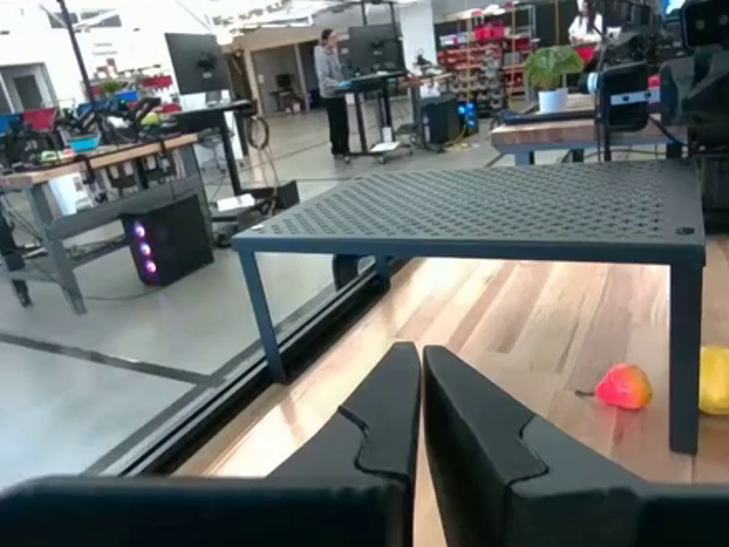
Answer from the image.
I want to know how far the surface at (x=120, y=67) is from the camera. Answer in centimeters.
360.3
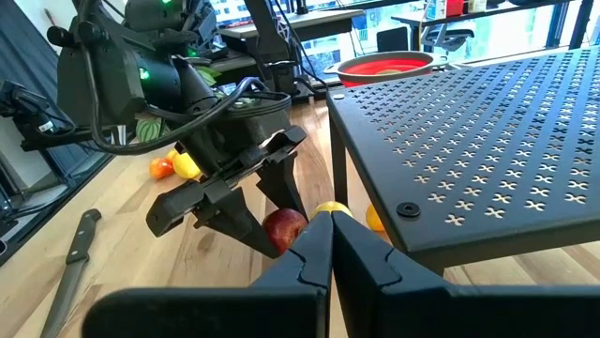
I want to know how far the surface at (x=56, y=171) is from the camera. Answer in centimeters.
235.5
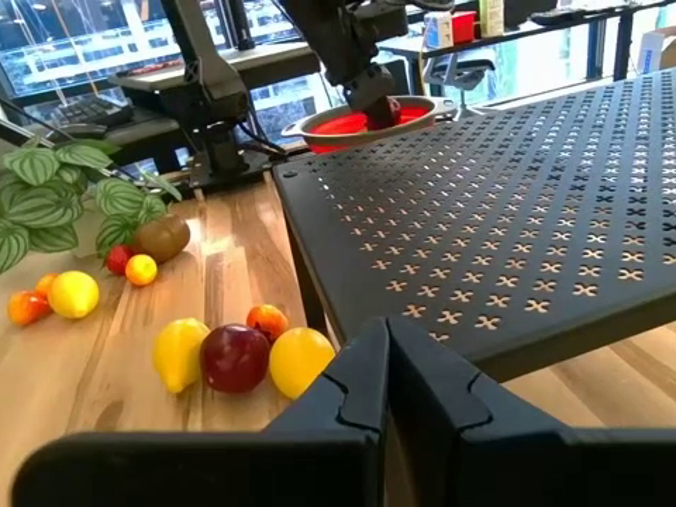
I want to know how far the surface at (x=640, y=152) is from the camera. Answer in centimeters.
22.0
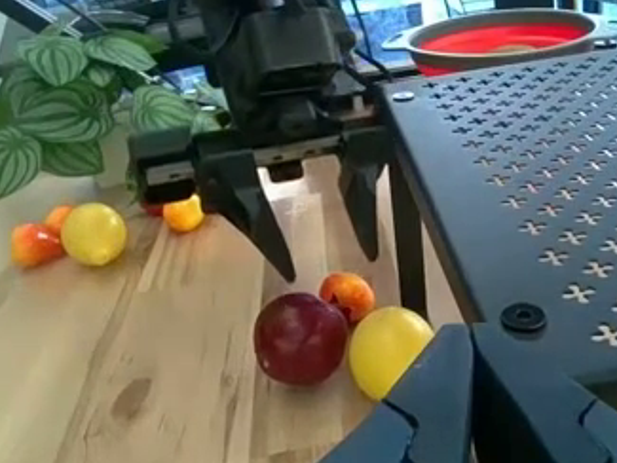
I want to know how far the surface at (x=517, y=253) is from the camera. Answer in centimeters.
15.0
